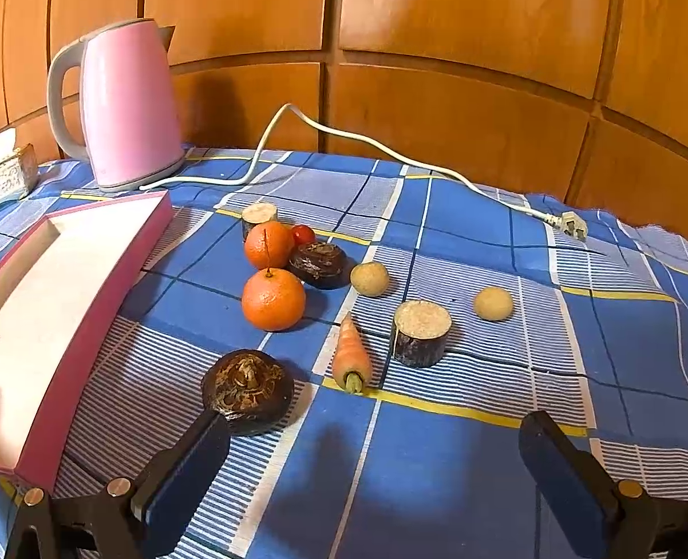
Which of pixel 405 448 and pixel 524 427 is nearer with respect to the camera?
pixel 524 427

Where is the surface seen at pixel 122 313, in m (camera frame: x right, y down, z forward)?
(-0.167, 0.022, 0.225)

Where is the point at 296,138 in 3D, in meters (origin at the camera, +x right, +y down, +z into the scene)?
(-0.077, -0.223, 0.522)

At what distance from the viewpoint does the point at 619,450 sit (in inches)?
5.76

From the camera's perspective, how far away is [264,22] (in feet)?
1.380

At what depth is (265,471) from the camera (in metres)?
0.146

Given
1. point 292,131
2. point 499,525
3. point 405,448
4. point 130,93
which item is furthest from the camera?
point 292,131

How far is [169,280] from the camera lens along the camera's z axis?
258mm

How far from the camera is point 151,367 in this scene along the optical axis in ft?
0.625

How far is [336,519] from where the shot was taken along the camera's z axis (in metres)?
0.128

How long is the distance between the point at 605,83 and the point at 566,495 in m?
0.528

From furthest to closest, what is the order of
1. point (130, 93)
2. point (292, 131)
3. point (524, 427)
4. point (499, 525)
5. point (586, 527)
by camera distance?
1. point (292, 131)
2. point (130, 93)
3. point (499, 525)
4. point (524, 427)
5. point (586, 527)

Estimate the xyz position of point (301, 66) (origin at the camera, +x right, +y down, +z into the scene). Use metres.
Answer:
(-0.069, -0.318, 0.454)

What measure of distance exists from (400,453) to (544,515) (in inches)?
3.28

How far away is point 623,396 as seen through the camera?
0.179m

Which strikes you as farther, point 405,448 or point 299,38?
point 299,38

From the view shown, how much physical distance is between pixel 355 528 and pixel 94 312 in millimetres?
198

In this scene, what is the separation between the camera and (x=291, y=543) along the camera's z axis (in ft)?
0.384

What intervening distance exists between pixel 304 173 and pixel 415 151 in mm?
167

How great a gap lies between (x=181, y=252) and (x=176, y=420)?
17.1 cm

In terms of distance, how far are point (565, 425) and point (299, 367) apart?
166 millimetres

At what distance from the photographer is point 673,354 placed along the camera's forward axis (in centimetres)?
20.5
